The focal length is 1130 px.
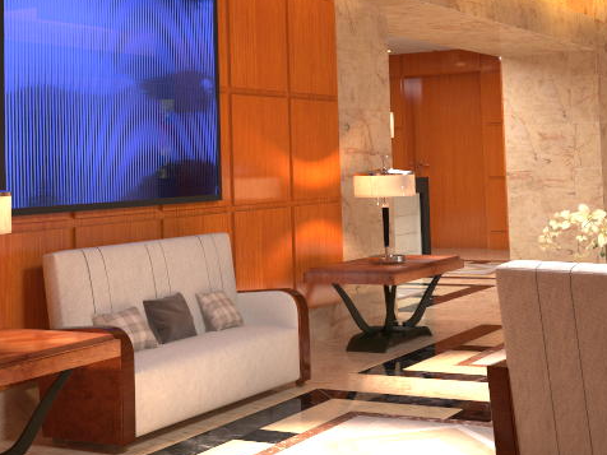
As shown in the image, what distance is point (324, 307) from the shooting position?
8.88m

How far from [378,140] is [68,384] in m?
4.68

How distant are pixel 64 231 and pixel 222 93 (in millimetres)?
1779

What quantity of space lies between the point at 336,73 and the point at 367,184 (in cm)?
121

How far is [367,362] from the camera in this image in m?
7.81

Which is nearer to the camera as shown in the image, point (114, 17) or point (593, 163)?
point (114, 17)

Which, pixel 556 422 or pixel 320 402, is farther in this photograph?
pixel 320 402

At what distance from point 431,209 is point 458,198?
483 millimetres

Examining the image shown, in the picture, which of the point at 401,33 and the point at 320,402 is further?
the point at 401,33

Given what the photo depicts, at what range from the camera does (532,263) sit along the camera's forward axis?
4.15 meters

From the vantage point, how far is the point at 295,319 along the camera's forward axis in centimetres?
697

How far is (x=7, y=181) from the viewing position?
5760 millimetres

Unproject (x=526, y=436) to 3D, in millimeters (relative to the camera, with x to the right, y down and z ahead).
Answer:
(822, 764, 4297)

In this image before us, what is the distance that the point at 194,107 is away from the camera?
7172 millimetres

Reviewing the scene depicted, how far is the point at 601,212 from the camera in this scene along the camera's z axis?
554cm

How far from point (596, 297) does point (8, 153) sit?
3163mm

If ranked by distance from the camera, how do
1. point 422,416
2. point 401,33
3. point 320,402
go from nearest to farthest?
point 422,416 → point 320,402 → point 401,33

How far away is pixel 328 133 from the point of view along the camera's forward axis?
29.0ft

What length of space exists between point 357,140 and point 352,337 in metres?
1.81

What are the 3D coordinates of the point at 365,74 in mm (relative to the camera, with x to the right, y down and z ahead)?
(526, -1294, 9515)

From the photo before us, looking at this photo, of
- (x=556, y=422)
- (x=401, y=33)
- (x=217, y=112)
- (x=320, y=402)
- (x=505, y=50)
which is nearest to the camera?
(x=556, y=422)

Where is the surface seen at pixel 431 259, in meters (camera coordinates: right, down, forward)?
(0.97, 0.24, 8.62)

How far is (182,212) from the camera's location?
7205mm
